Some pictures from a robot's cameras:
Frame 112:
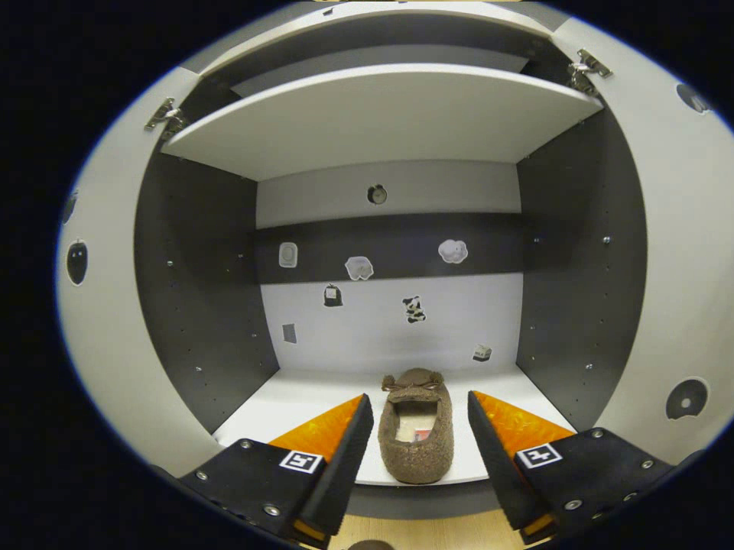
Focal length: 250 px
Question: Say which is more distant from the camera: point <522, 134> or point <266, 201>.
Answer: point <266, 201>

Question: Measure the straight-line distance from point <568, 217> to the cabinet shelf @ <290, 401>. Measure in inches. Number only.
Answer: 22.9

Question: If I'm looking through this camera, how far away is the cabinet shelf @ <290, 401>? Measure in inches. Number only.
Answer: 15.7

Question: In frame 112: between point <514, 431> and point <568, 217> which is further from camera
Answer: point <568, 217>

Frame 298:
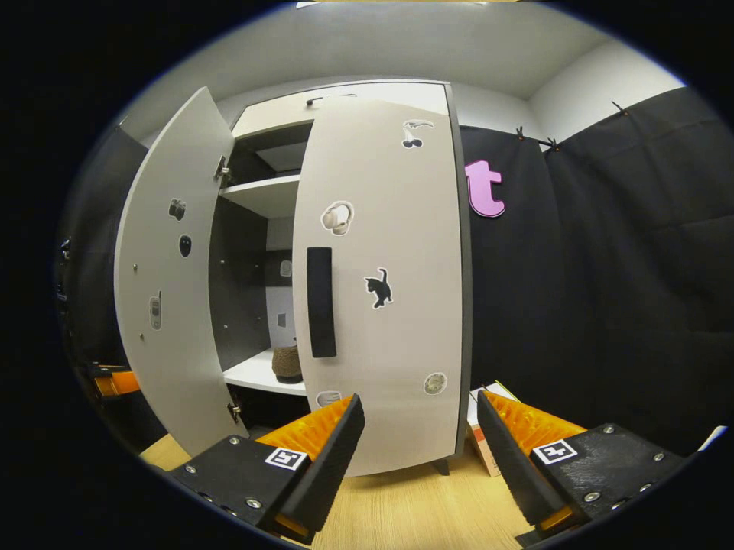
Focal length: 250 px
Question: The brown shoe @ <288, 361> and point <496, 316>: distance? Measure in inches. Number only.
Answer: 30.4

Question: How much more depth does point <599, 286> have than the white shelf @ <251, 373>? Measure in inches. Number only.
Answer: 6.3

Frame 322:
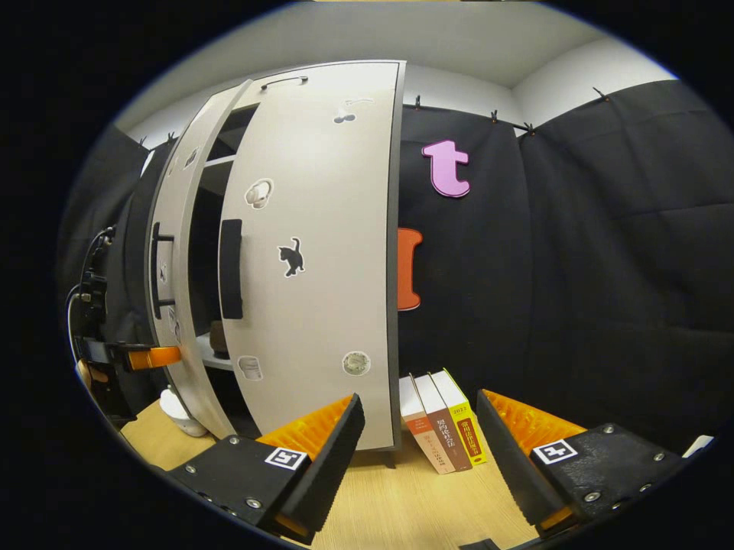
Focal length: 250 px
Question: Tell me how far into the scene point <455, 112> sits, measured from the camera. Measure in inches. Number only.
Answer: 36.2

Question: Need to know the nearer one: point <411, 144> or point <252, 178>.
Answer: point <252, 178>

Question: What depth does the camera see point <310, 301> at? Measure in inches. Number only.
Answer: 13.8

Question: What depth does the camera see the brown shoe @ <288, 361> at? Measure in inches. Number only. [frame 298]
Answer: 18.4

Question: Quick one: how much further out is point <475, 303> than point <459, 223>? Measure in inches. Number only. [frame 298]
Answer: 19.0

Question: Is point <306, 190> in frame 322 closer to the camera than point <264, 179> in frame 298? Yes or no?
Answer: yes

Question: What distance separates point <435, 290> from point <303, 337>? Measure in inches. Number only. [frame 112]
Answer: 11.8

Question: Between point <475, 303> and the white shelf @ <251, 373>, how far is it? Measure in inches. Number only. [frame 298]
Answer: 31.5

